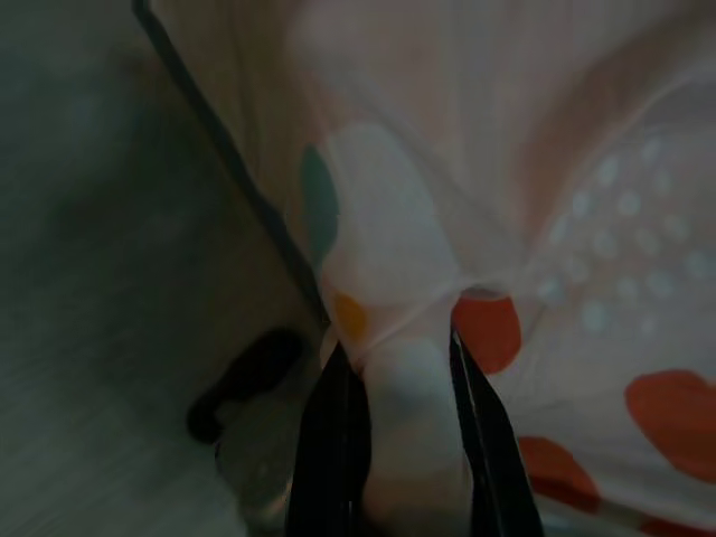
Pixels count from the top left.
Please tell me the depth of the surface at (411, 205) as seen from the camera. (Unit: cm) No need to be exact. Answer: 8 cm
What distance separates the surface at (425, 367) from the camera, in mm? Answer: 70 mm
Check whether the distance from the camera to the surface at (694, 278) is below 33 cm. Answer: yes
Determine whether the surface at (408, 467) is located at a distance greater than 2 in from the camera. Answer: yes
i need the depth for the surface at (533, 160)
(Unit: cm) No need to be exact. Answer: 12 cm
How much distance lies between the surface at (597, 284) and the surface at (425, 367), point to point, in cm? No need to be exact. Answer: 8 cm
